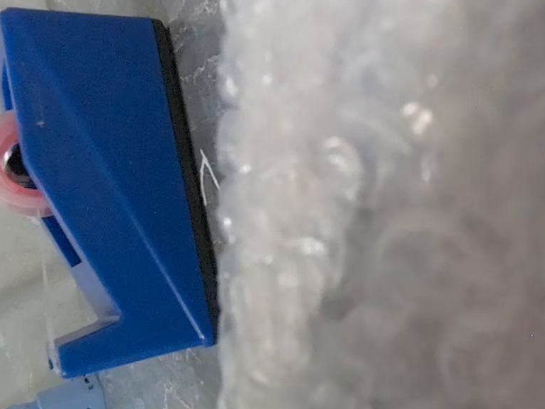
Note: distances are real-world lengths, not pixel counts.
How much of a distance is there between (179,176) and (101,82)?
50mm

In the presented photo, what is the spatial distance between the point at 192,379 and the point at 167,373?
1.81 inches

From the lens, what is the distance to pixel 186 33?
0.768 feet

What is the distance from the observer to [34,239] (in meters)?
0.636

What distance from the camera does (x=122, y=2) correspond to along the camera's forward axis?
30.5 centimetres

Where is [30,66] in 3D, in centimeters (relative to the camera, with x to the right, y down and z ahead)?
(-9.7, -5.4, 22.7)

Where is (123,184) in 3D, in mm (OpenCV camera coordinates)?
(-63, -8, 232)

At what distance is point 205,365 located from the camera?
0.273 m

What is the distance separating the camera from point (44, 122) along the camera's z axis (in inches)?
8.89

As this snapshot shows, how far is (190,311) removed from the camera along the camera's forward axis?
0.233m

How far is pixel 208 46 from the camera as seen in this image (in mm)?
216

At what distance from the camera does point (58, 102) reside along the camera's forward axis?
0.229 meters

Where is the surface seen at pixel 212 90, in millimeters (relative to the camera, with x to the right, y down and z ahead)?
(-23, -46, 218)

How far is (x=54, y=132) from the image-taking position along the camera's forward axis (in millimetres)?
227

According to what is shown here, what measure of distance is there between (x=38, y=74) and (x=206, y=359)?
0.149 metres
